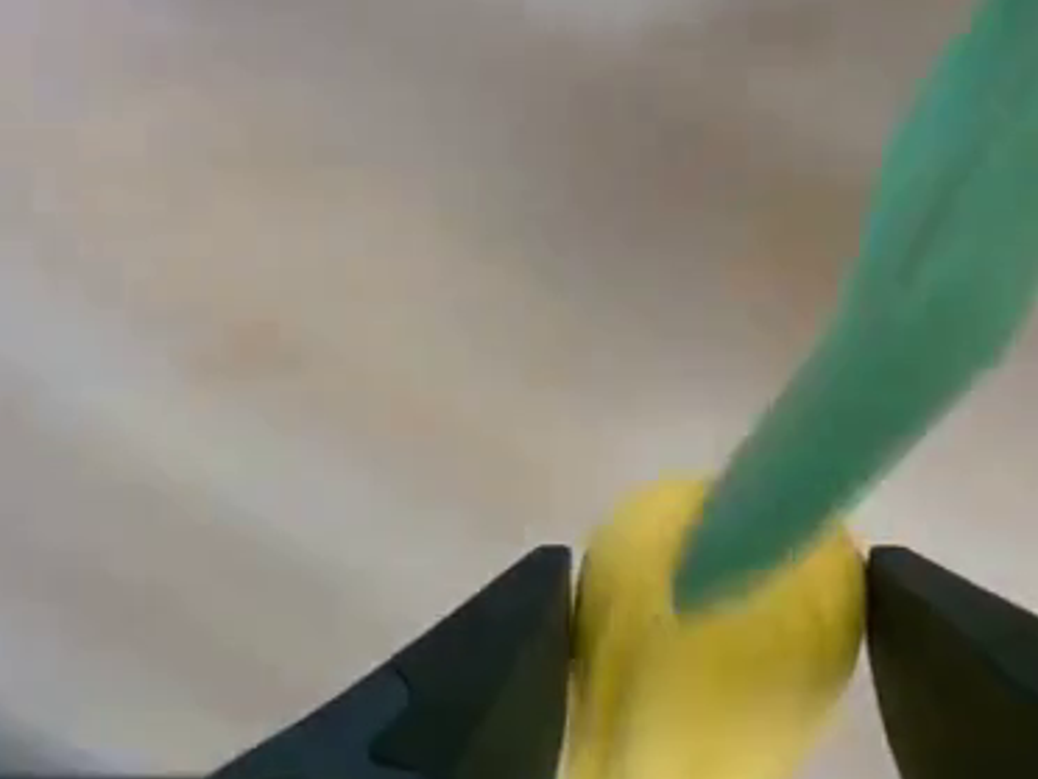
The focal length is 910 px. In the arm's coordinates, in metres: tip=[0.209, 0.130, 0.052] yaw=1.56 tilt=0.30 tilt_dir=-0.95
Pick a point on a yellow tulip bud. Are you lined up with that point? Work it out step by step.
Yellow tulip bud: pixel (710, 677)
Going straight down, the gripper lands at: (741, 592)
Error right in the picture ≈ -0.002 m
Error up in the picture ≈ -0.002 m
Picture right, in the arm's axes = (cos(yaw), sin(yaw)) = (cos(1.56), sin(1.56)) = (0.011, 1.000)
Picture up, in the arm's axes = (-sin(yaw), cos(yaw)) = (-1.000, 0.011)
Move = error right × picture right + error up × picture up = -0.002 × (0.011, 1.000) + (-0.002) × (-1.000, 0.011) = (0.002, -0.002) m
Target = tip + move = (0.209, 0.130) + (0.002, -0.002) = (0.211, 0.128) m
Distance to move = √(0.002² + (-0.002)²) = 0.003 m
Lined up (within 0.02 m)? 0.003 < 0.02, so yes
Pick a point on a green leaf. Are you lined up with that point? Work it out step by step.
Green leaf: pixel (991, 196)
Going straight down, the gripper lands at: (741, 592)
Error right in the picture ≈ 0.027 m
Error up in the picture ≈ 0.031 m
Picture right, in the arm's axes = (cos(yaw), sin(yaw)) = (cos(1.56), sin(1.56)) = (0.011, 1.000)
Picture up, in the arm's axes = (-sin(yaw), cos(yaw)) = (-1.000, 0.011)
Move = error right × picture right + error up × picture up = 0.027 × (0.011, 1.000) + 0.031 × (-1.000, 0.011) = (-0.031, 0.027) m
Target = tip + move = (0.209, 0.130) + (-0.031, 0.027) = (0.178, 0.157) m
Distance to move = √((-0.031)² + 0.027²) = 0.041 m
Lined up (within 0.02 m)? 0.041 ≥ 0.02, so no
